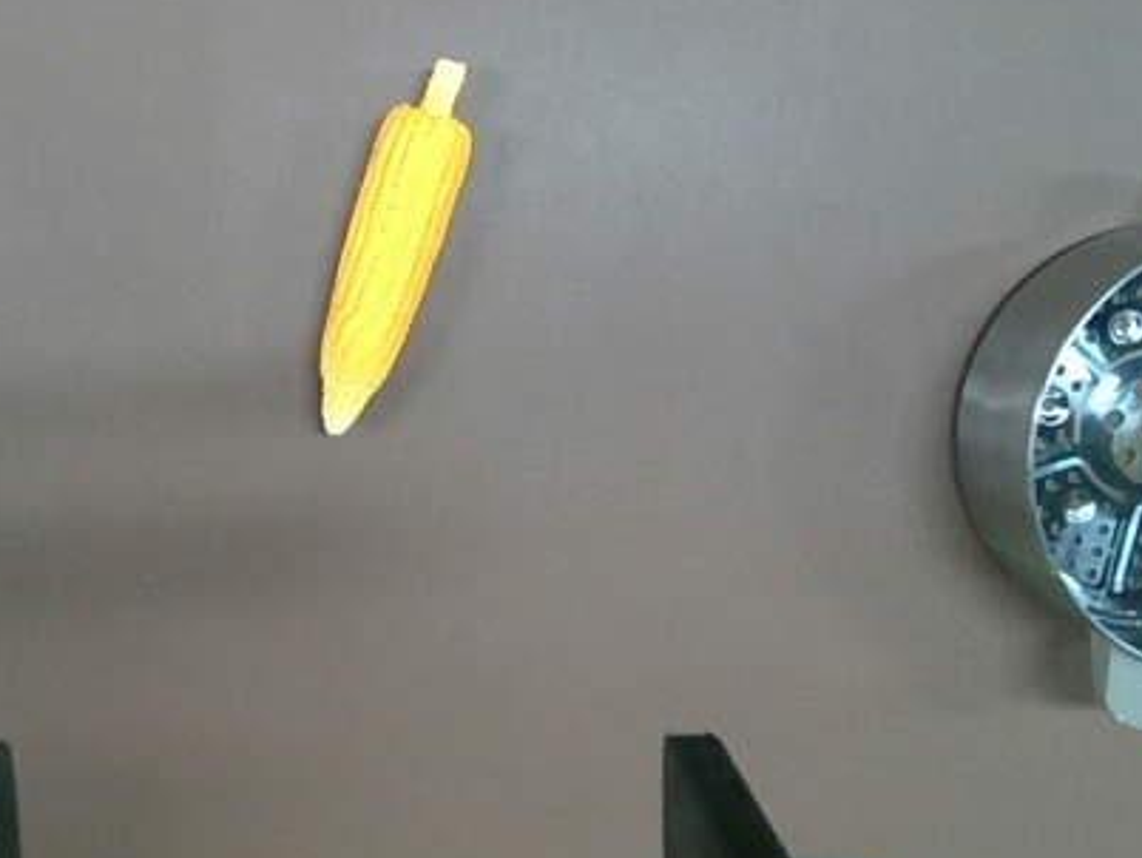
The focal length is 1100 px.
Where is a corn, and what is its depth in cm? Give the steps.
Pixel: (419, 154)
Edge pixels: (334, 432), (450, 60)
Apparent size = sqrt((450 - 334)**2 + (432 - 60)**2) = 390 px
Real size ~ 21.0 cm
Distance from the camera = focal length * real size / apparent size = 1100 * 21.0 / 390 = 59.2 cm
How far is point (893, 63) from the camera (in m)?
0.608
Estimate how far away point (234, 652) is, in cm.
64.7
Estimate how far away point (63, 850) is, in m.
0.661
